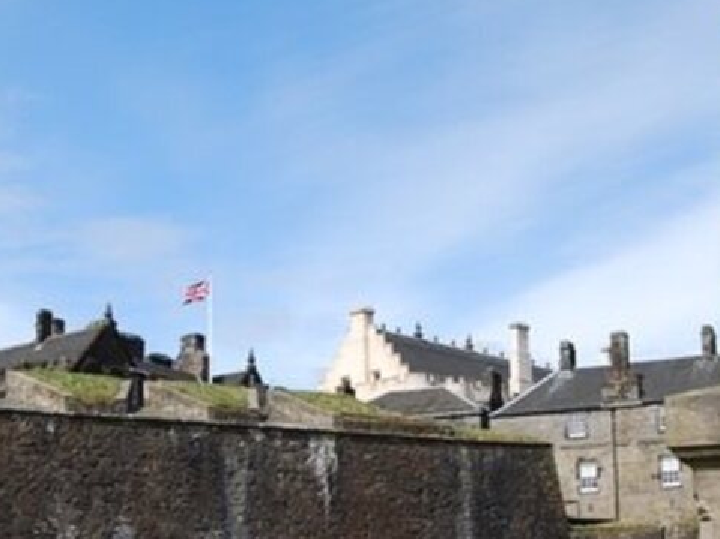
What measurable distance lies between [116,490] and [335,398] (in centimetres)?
957

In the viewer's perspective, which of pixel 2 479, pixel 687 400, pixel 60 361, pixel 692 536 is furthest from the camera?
pixel 60 361

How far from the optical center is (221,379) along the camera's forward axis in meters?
70.1

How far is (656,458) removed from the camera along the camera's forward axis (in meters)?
60.4

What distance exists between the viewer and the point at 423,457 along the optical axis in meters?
38.4

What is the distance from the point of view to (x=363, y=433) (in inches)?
1485

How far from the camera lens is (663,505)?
198 feet

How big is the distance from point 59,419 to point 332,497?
22.2ft

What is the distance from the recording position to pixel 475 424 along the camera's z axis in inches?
2465

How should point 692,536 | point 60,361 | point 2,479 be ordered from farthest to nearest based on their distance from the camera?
point 60,361, point 692,536, point 2,479

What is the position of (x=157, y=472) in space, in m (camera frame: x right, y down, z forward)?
(-4.49, 4.49, 34.69)

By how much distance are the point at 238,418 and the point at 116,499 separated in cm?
365

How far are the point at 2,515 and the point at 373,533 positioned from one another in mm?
8971

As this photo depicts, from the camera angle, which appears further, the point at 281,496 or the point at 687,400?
the point at 281,496

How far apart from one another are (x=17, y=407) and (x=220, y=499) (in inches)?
195

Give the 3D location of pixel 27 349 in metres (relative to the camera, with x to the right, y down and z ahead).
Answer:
(-13.01, 3.13, 61.56)

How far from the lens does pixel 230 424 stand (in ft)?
118

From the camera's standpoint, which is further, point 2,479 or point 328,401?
point 328,401

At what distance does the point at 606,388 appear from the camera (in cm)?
6206

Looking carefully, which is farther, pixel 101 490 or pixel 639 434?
pixel 639 434

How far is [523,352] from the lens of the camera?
7460 centimetres

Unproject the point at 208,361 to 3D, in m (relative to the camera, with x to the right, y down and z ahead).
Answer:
(-5.84, 3.54, 60.53)

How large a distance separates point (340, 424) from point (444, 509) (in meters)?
3.34
